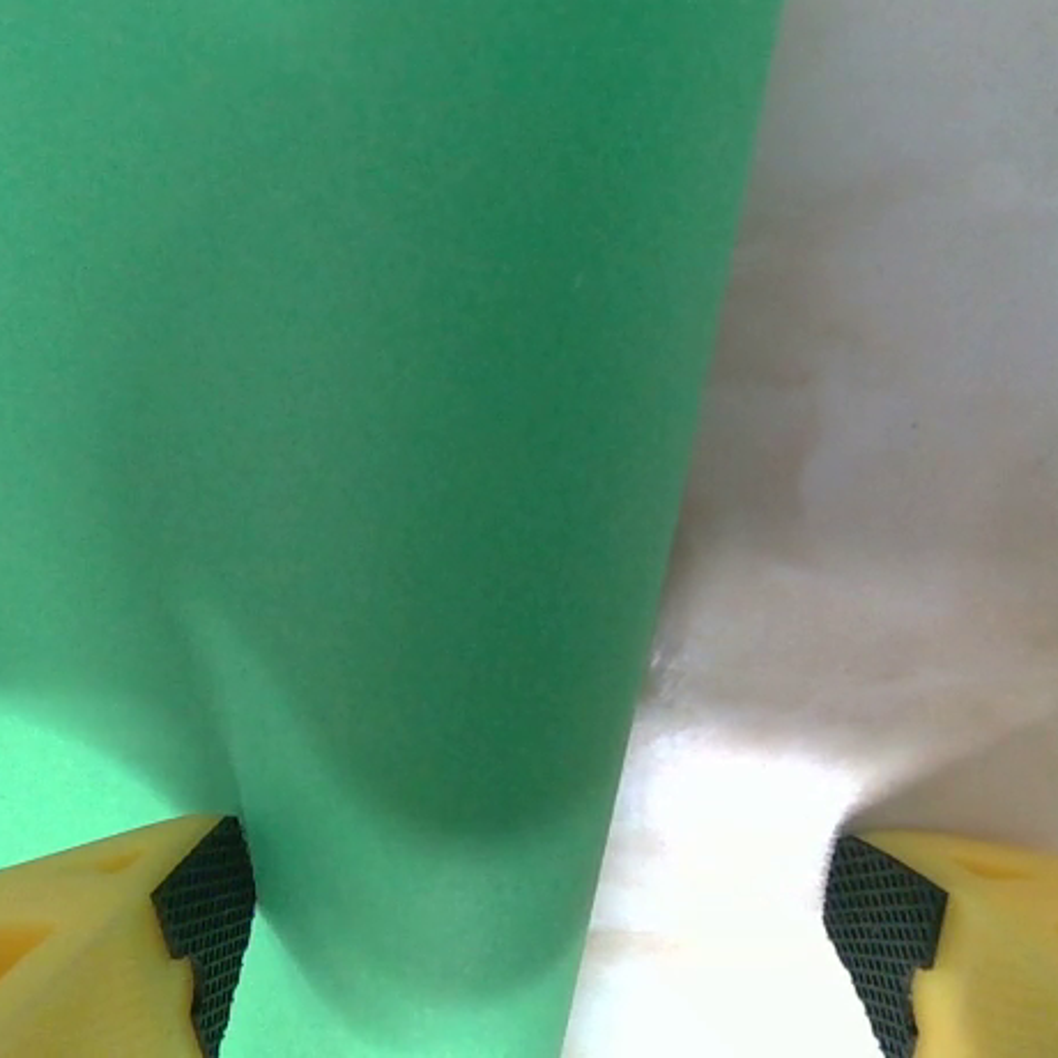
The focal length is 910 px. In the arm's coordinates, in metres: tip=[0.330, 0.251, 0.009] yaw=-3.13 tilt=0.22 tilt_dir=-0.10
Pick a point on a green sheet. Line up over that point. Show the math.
Green sheet: pixel (265, 297)
Spot straight below the gripper: (556, 857)
Error right in the picture: about -0.023 m
Error up in the picture: about 0.057 m
Picture right, in the arm's axes = (cos(yaw), sin(yaw)) = (cos(-3.13), sin(-3.13)) = (-1.000, -0.012)
Picture up, in the arm's axes = (-sin(yaw), cos(yaw)) = (0.012, -1.000)
Move = error right * picture right + error up * picture up = -0.023 * (-1.000, -0.012) + 0.057 * (0.012, -1.000) = (0.024, -0.057) m
Goal = tip + move = (0.330, 0.251) + (0.024, -0.057) = (0.354, 0.194) m
Length of the move = sqrt(0.024^2 + (-0.057)^2) = 0.062 m
Lined up already (within 0.02 m)? 0.062 >= 0.02, so no
